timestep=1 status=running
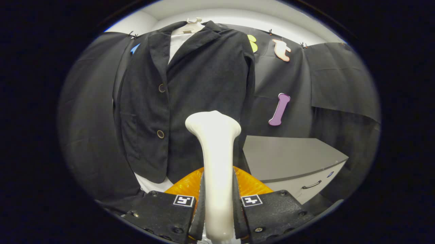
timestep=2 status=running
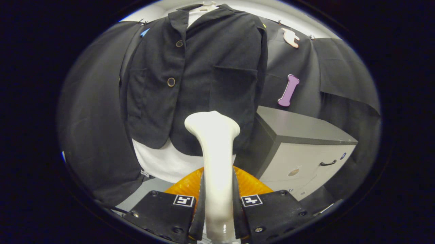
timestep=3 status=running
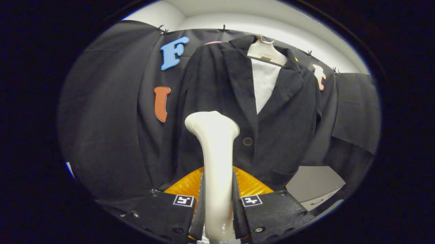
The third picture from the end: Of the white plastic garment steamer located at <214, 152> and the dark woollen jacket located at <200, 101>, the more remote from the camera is the dark woollen jacket.
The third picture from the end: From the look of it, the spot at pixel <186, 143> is 25 cm from the camera.
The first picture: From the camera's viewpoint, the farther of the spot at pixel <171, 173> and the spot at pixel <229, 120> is the spot at pixel <171, 173>.
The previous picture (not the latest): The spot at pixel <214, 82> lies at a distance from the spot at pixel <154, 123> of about 18 cm.
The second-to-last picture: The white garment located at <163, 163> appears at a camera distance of 28 cm.
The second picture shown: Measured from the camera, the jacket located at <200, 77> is 22 cm away.
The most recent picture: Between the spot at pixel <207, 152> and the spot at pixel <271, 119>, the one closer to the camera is the spot at pixel <207, 152>.
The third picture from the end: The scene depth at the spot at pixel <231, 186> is 10 cm.
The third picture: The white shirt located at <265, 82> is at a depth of 22 cm.
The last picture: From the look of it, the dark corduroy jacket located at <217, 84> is 22 cm from the camera.
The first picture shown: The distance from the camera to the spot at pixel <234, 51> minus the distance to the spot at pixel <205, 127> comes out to 9 cm.
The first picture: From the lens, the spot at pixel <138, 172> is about 24 cm away.
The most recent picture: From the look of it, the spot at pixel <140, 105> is 67 cm from the camera.
